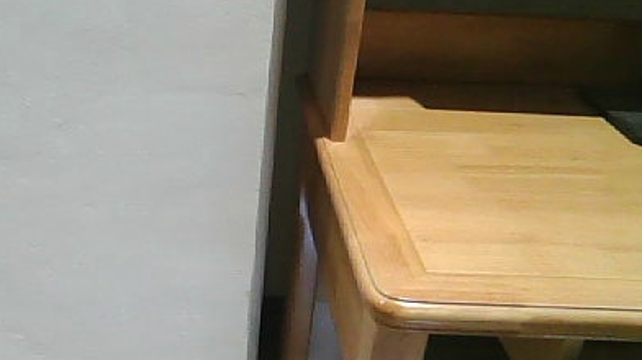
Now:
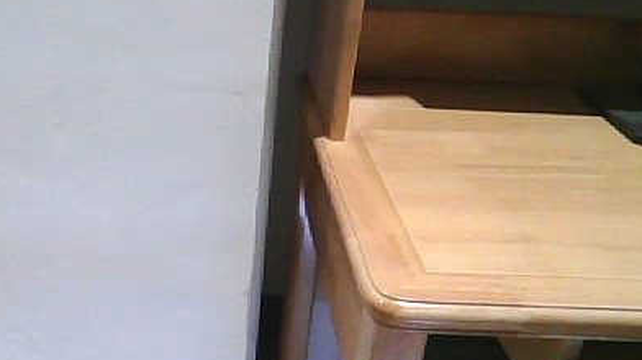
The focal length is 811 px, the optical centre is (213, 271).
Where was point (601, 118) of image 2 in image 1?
[602, 119]
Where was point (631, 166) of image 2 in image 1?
[631, 166]
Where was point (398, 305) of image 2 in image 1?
[399, 305]
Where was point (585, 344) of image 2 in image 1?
[585, 344]
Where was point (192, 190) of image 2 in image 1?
[193, 191]
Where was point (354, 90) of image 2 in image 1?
[355, 91]
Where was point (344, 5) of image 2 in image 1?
[345, 6]
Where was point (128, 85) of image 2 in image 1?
[130, 86]
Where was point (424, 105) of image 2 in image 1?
[425, 106]
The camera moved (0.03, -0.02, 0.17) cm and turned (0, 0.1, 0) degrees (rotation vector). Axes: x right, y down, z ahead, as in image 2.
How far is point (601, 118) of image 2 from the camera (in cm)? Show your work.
Match in image 1: (602, 119)
Lens distortion: small
Without the rotation = (602, 119) rotated by (0, -0.1, 0) degrees = (600, 119)
Shift in x = 600 - 601 = -1 px, too small to triangulate
Depth ≈ 87.3 cm
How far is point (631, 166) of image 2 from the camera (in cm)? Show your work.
Match in image 1: (631, 166)
Lens distortion: small
Without the rotation = (631, 166) rotated by (0, -0.1, 0) degrees = (629, 166)
Shift in x = 629 - 631 = -2 px, too small to triangulate
Depth ≈ 76.0 cm
